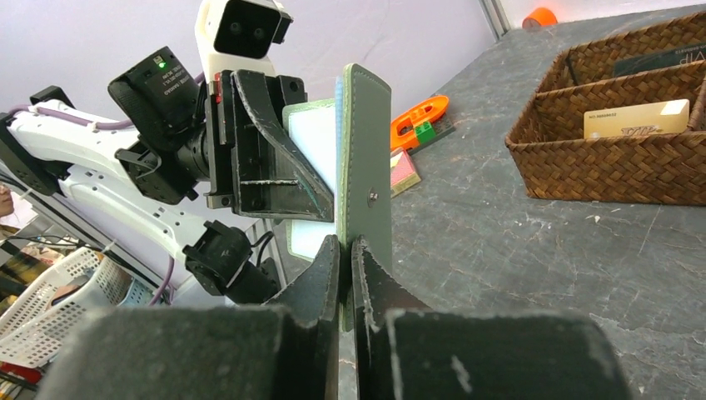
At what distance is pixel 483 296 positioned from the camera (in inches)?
14.09

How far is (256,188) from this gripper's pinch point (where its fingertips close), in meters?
0.123

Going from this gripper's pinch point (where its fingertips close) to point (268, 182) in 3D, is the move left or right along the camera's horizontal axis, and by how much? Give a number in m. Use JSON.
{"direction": "left", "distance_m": 0.054}

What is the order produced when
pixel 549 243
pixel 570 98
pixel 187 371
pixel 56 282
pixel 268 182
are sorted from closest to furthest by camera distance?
pixel 187 371 → pixel 268 182 → pixel 549 243 → pixel 570 98 → pixel 56 282

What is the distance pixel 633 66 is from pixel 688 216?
0.208 metres

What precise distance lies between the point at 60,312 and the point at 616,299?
2.864ft

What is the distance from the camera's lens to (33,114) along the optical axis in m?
0.421

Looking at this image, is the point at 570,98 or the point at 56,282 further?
the point at 56,282

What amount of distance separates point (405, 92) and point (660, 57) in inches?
20.55

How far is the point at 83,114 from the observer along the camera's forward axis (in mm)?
418

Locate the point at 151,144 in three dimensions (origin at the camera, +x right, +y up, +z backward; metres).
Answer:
(-0.181, 0.051, -0.325)

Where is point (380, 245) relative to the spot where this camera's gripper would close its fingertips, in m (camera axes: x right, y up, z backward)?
(0.014, -0.002, -0.001)

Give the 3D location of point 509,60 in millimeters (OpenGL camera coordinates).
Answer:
(312, 276, -703)

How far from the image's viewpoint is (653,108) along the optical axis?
1.132 feet

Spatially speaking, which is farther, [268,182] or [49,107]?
[49,107]

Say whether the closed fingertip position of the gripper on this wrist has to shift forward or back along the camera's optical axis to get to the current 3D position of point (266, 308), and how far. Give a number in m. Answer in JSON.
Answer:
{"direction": "back", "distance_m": 0.115}

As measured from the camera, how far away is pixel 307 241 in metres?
0.232

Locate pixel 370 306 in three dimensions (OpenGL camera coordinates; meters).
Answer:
(0.004, -0.023, -0.077)

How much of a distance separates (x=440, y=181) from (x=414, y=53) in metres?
0.427

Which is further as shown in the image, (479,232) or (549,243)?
(479,232)

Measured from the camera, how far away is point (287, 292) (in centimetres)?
8.8

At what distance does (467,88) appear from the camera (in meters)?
0.721

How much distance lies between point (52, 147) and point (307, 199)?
0.379 metres

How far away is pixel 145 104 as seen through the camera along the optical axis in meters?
0.285

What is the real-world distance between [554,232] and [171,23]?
28.15 inches

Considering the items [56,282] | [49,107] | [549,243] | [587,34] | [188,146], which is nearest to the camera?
[188,146]

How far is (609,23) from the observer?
587 millimetres
